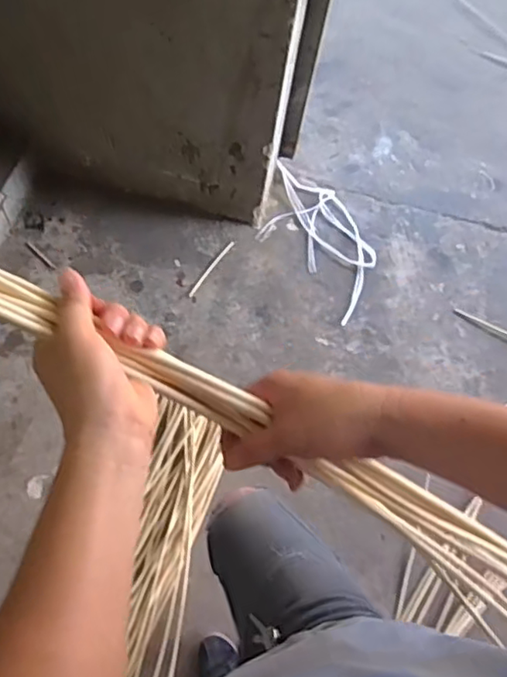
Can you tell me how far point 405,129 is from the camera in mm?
2008

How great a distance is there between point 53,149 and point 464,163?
4.108 feet

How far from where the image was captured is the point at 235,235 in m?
1.754

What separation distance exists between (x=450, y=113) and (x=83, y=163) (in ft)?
3.892

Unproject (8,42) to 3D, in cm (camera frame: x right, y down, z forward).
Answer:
(-59.4, -71.4, 137.5)

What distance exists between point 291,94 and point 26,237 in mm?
836

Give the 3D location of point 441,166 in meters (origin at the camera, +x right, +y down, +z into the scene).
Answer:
(0.571, -0.534, 1.960)

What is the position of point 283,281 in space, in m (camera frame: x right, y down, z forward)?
(0.076, -0.158, 1.701)

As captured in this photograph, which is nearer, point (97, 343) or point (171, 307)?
point (97, 343)

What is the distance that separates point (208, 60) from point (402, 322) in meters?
0.846

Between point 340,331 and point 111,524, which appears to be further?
point 340,331

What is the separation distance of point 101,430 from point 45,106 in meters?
1.421

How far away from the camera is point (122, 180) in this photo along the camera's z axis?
1.755 metres

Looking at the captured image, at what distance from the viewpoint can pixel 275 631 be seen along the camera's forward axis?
0.641 metres

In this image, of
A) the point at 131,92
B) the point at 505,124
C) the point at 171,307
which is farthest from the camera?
the point at 505,124

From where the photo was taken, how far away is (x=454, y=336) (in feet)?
5.565

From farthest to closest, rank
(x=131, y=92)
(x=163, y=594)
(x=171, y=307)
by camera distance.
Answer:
(x=171, y=307)
(x=131, y=92)
(x=163, y=594)

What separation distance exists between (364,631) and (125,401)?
287mm

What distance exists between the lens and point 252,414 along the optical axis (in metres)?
0.445

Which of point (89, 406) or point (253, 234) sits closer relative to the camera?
point (89, 406)

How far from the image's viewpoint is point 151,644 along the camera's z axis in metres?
1.264

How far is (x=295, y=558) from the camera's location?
71.4 cm

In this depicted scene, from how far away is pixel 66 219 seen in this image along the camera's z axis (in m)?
1.721
